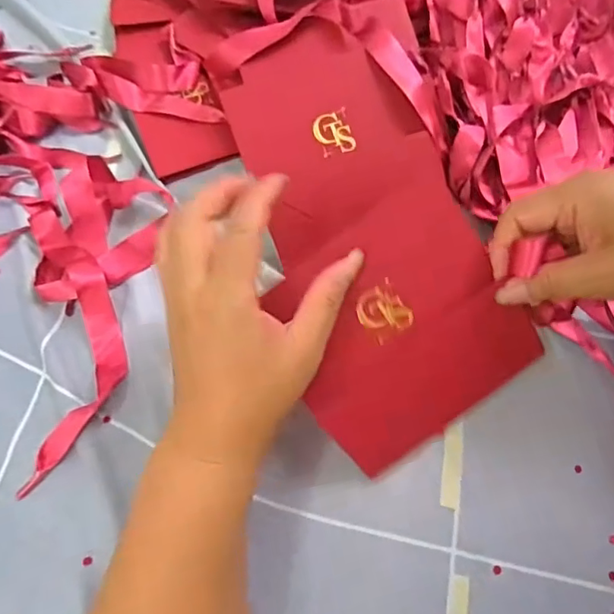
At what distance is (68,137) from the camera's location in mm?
476

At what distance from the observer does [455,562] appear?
0.29 meters

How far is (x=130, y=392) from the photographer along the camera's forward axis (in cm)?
37.6

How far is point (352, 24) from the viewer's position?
0.39 m

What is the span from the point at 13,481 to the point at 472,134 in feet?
1.30

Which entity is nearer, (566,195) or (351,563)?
(566,195)

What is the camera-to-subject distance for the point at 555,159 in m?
0.36

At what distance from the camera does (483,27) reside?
1.255 ft

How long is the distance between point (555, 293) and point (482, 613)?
0.19 metres

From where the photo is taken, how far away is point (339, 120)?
37.9cm

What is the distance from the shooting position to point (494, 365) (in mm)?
303

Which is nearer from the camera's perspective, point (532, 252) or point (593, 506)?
point (532, 252)

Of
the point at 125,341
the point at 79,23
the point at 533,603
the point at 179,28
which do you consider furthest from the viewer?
the point at 79,23

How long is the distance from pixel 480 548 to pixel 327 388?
0.14 m

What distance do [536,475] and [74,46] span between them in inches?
21.40

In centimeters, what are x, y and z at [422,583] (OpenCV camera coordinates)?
(7.2, 16.8, 29.1)

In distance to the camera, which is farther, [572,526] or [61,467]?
[61,467]

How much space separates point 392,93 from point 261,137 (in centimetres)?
10.1

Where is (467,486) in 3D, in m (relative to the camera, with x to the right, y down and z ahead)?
(0.106, 0.117, 0.310)

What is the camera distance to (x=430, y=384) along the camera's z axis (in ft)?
0.99

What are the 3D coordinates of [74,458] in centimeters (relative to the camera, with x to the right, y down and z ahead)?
(-14.7, 10.1, 35.4)

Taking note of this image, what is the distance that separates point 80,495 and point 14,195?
24.9 cm

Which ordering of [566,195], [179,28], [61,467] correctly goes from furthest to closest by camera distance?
[179,28] > [61,467] > [566,195]
